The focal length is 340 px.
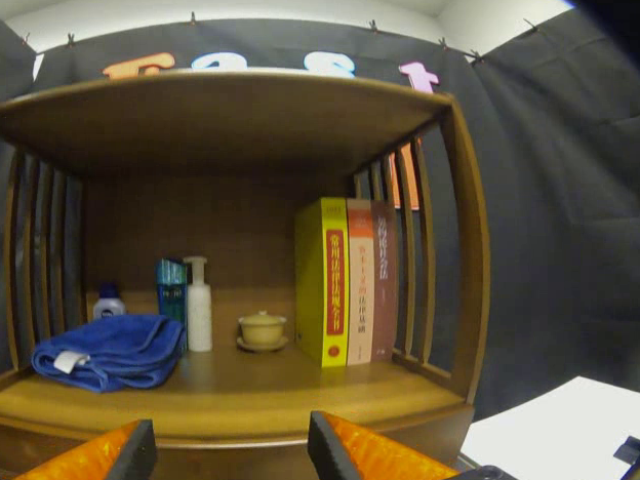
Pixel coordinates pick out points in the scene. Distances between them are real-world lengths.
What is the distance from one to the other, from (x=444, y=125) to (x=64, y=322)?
25.53 inches

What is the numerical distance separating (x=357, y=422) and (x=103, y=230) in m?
0.557

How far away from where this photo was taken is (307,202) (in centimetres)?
65.6

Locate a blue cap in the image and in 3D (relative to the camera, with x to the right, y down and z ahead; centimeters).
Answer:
[108,303], at (-35.3, 11.6, 47.5)

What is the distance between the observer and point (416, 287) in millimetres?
472

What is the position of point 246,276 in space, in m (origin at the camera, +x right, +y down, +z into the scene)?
(-0.133, 0.076, 0.600)

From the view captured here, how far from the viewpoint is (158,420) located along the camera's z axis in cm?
24.0

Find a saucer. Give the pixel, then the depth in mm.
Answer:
[263,348], 506 mm

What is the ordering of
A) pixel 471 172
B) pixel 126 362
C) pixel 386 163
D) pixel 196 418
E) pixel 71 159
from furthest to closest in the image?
pixel 386 163
pixel 71 159
pixel 471 172
pixel 126 362
pixel 196 418

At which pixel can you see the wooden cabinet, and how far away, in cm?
(220, 397), 31.2 cm

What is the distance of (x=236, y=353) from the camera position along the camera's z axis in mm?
502

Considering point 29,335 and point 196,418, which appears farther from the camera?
point 29,335

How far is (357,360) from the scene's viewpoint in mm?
461

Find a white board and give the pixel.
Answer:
(563, 439)

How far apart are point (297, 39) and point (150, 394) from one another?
1.249 meters

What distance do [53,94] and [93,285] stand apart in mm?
418

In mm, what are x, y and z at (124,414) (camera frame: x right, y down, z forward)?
(-176, 189, 235)

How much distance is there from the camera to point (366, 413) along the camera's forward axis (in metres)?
0.290

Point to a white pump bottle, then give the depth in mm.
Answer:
[199,306], 522 mm

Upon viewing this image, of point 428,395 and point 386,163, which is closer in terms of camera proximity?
point 428,395

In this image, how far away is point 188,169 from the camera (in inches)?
22.17

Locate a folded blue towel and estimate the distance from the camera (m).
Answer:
(107, 354), 0.303 m

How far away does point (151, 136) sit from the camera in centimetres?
40.8
